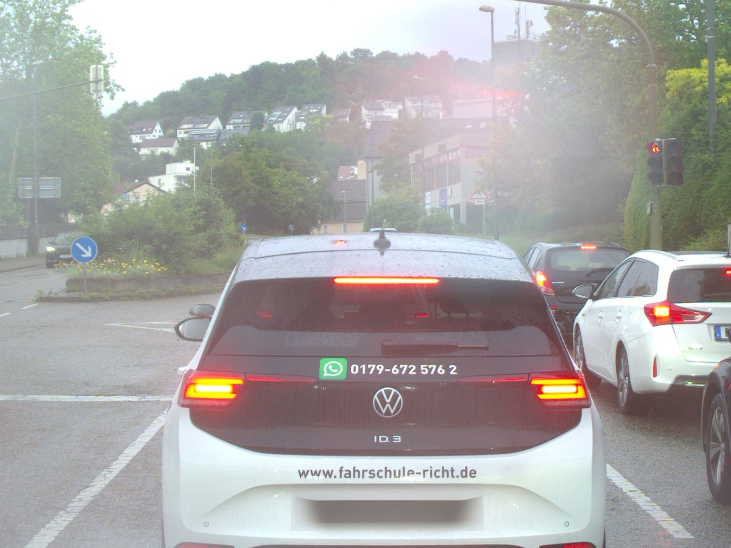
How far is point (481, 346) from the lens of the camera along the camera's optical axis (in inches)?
232

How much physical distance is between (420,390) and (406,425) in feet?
0.44

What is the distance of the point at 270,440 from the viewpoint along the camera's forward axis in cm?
590

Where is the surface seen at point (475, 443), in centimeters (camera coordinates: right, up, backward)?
(40, -61, -571)

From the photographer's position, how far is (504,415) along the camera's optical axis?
5.88 meters

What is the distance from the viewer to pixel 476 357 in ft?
19.0

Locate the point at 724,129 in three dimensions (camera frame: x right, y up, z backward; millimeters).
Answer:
(7304, 2930, -32167)

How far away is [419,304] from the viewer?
229 inches

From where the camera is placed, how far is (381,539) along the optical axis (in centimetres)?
572

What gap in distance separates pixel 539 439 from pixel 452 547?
0.52m

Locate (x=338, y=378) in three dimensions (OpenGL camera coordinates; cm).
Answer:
(-10, -38, -582)

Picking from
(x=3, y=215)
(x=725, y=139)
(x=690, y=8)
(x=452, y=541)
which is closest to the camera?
(x=452, y=541)

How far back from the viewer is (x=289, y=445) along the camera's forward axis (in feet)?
18.8

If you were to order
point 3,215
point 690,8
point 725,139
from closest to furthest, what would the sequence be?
1. point 725,139
2. point 690,8
3. point 3,215

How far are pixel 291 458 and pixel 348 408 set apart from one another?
0.89 feet

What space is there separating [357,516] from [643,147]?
38561mm

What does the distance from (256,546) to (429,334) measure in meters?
0.99

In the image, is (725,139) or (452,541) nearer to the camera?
(452,541)

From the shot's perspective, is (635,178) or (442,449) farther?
(635,178)

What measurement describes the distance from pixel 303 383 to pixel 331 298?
0.35 m

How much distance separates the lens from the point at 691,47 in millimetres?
54762

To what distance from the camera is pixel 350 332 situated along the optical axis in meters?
5.78

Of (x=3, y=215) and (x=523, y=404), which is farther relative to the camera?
(x=3, y=215)
